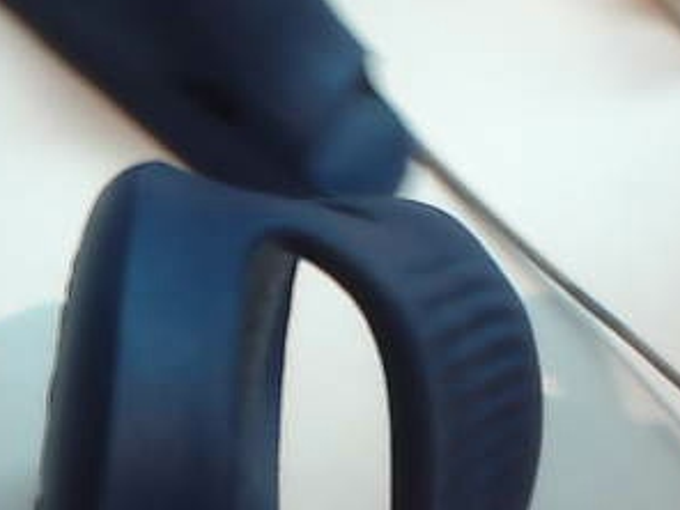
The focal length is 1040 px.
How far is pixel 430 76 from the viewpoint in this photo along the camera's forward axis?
624mm

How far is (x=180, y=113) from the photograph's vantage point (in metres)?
0.455

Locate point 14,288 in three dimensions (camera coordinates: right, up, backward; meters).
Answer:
(-0.124, -0.013, -0.390)

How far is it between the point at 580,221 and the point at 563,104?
3.82 inches

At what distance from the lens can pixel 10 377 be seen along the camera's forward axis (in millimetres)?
370

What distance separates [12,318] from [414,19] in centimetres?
35.6

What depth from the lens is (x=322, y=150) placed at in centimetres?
47.4

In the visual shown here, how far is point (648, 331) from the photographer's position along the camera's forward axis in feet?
1.983

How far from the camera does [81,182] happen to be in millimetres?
435

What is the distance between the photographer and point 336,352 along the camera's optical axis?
472mm

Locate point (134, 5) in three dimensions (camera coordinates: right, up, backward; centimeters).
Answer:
(-8.7, 10.6, -43.0)

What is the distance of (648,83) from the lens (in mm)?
761

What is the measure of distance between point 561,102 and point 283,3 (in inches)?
11.03

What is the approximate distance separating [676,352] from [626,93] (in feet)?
0.682

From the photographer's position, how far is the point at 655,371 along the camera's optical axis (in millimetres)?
588

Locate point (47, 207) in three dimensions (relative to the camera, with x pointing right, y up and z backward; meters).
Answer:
(-0.120, 0.019, -0.418)

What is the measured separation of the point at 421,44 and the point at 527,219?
12.5 cm
